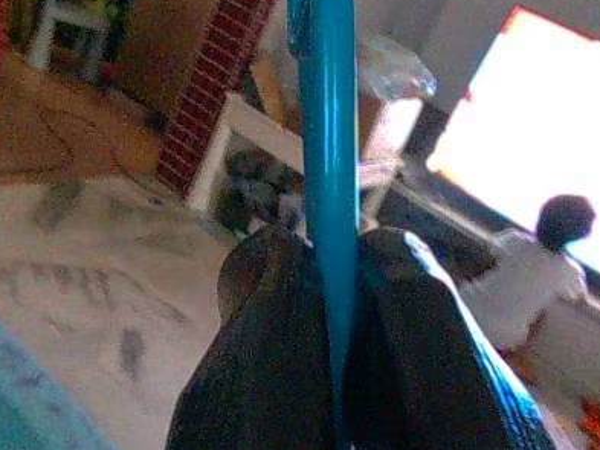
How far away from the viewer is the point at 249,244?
0.091 m

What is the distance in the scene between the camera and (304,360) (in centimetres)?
6.6

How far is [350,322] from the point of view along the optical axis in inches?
3.11

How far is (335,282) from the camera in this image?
80 mm

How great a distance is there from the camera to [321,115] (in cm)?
8.6

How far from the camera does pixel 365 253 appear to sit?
0.083 meters

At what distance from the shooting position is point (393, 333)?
0.226ft

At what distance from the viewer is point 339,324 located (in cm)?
7.9

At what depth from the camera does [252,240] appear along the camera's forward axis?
0.305 ft
